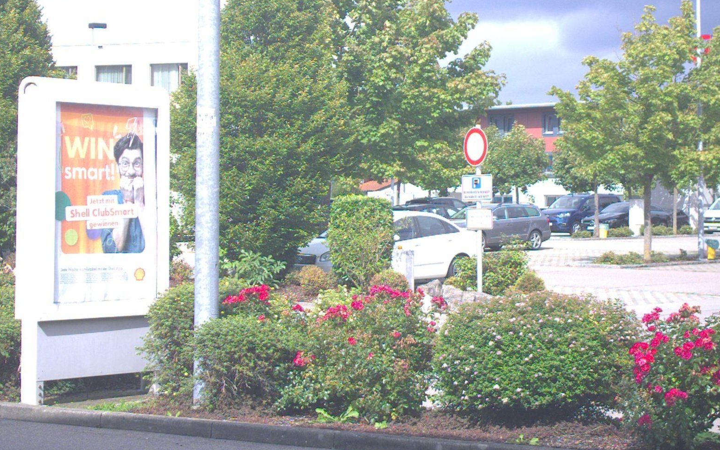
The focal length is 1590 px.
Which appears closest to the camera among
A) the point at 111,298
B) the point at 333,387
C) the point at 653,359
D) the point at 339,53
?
the point at 653,359

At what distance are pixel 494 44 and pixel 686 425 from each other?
2380 cm

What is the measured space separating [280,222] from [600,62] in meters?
16.8

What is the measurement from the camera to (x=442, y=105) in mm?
30721

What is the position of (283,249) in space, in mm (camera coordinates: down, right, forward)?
(411, -1302, 26926)

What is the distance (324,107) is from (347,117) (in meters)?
0.61

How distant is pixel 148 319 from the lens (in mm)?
13789

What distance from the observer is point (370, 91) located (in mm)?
30004

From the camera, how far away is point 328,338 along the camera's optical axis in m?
11.6

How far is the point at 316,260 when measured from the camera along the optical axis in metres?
28.7

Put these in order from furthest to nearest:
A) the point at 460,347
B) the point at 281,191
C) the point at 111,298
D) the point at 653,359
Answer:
the point at 281,191
the point at 111,298
the point at 460,347
the point at 653,359

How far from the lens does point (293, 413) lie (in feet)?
38.6

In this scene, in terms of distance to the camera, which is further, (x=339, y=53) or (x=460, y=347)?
(x=339, y=53)

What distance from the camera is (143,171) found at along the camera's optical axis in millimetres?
13688

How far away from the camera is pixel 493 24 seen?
31459 mm

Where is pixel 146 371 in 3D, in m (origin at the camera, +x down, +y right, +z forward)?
(1.27, -1.85, 13.76)

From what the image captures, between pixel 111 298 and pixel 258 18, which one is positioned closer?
pixel 111 298

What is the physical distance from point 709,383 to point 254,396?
3760mm

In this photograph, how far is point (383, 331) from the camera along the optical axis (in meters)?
11.1

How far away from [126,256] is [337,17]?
14538mm

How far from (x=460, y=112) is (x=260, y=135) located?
24.1ft

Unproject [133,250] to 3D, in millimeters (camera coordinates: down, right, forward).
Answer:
(221, -1940, 13596)

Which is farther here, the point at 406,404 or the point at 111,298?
the point at 111,298
